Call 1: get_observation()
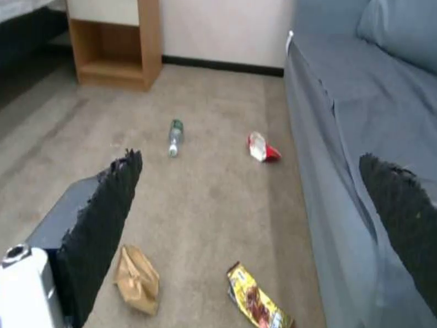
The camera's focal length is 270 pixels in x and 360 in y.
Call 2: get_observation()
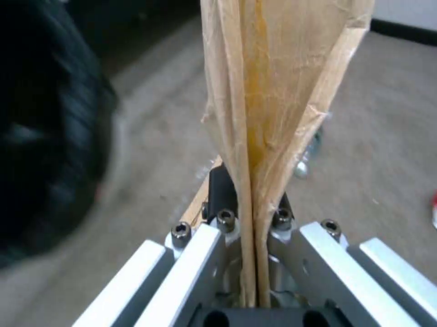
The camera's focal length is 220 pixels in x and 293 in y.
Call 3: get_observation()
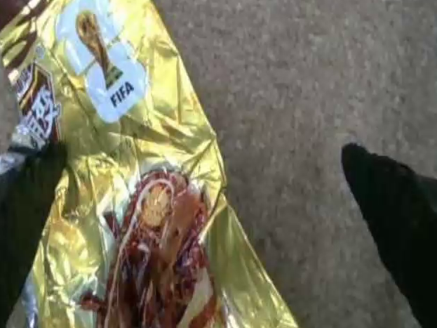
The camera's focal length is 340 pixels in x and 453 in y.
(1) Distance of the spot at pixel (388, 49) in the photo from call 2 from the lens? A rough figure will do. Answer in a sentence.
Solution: The photo places the spot at pixel (388, 49) in the photo from call 2 at a depth of 107 cm.
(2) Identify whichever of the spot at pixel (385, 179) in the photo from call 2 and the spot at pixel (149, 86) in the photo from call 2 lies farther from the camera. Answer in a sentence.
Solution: Between the spot at pixel (149, 86) in the photo from call 2 and the spot at pixel (385, 179) in the photo from call 2, the one that lies farther from the camera is the spot at pixel (149, 86) in the photo from call 2.
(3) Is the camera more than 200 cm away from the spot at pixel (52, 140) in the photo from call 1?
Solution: Nope.
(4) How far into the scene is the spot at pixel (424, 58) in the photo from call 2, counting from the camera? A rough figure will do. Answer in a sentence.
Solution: The depth of the spot at pixel (424, 58) in the photo from call 2 is 101 cm.
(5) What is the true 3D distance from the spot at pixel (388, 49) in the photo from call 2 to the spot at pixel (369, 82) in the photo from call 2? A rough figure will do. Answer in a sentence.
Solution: The segment joining the spot at pixel (388, 49) in the photo from call 2 and the spot at pixel (369, 82) in the photo from call 2 has a length of 28 cm.
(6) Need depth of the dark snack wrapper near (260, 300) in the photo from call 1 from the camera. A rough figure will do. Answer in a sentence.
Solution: The photo places the dark snack wrapper near (260, 300) in the photo from call 1 at a depth of 72 cm.
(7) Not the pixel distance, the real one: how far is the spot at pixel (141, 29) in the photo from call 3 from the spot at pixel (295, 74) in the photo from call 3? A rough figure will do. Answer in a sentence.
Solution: The vector from the spot at pixel (141, 29) in the photo from call 3 to the spot at pixel (295, 74) in the photo from call 3 has a length of 6 cm.
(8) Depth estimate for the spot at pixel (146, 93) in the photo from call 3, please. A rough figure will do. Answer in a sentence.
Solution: In camera coordinates, the spot at pixel (146, 93) in the photo from call 3 has a depth of 11 cm.
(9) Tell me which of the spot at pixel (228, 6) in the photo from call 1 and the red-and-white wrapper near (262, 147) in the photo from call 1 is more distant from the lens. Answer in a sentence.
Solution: Checking the spot at pixel (228, 6) in the photo from call 1 against the red-and-white wrapper near (262, 147) in the photo from call 1, the farther from the camera turns out to be the spot at pixel (228, 6) in the photo from call 1.
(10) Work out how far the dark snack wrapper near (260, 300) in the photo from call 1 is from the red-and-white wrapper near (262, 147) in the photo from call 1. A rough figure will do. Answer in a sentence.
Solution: The red-and-white wrapper near (262, 147) in the photo from call 1 lies at a distance from the dark snack wrapper near (260, 300) in the photo from call 1 of about 56 cm.
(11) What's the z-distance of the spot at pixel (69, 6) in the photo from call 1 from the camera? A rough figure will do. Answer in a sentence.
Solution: From the lens, the spot at pixel (69, 6) in the photo from call 1 is about 141 cm away.
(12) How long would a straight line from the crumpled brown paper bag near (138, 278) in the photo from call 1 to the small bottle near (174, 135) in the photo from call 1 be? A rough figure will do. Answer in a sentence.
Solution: The estimated distance from the small bottle near (174, 135) in the photo from call 1 to the crumpled brown paper bag near (138, 278) in the photo from call 1 is 60 cm.
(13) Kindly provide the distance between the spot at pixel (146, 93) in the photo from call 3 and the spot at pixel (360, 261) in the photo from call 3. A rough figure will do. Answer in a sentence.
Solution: A straight line from the spot at pixel (146, 93) in the photo from call 3 to the spot at pixel (360, 261) in the photo from call 3 would be 10 cm long.
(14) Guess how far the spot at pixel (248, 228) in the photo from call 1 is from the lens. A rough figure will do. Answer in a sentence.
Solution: Looking through the camera, the spot at pixel (248, 228) in the photo from call 1 is about 91 cm away.
